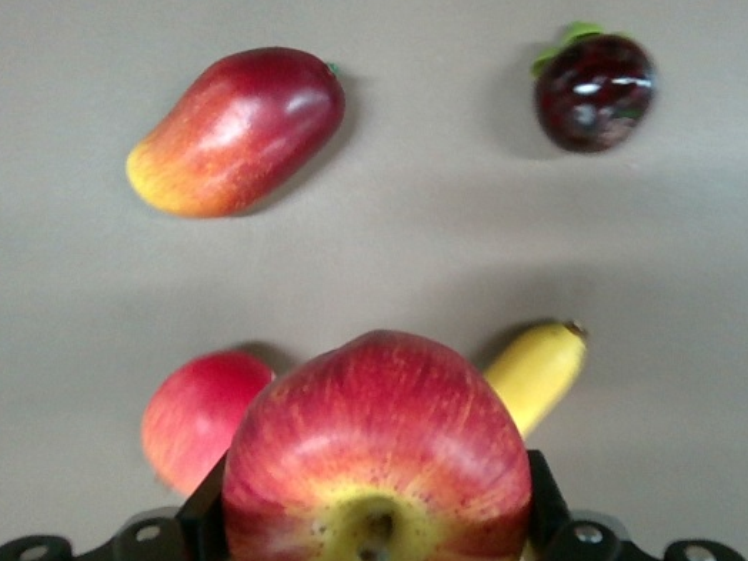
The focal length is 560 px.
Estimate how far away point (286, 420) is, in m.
0.114
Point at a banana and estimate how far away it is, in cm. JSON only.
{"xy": [538, 366], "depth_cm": 30.6}
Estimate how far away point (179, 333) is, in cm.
33.9
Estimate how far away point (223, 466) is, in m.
0.139
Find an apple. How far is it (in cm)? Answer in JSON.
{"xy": [377, 480], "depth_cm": 11.1}
